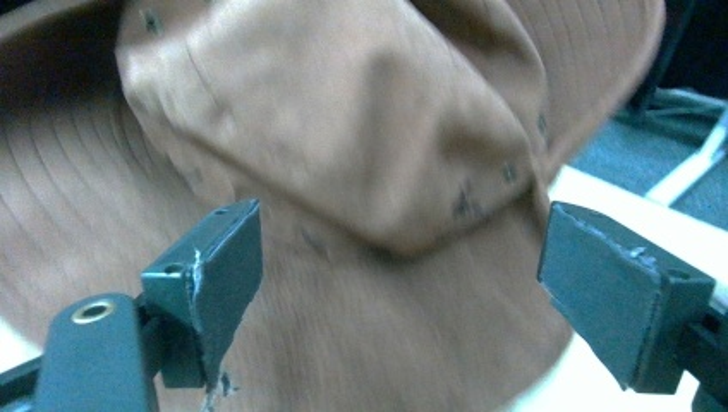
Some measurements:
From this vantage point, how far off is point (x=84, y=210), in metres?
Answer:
0.185 m
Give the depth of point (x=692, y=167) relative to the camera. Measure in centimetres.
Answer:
130.3 cm
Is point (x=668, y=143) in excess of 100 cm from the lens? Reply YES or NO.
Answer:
YES
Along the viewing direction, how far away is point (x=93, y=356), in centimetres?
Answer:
5.1 cm
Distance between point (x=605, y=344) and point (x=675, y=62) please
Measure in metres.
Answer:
1.961 m
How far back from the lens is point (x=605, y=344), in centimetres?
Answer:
7.6 cm
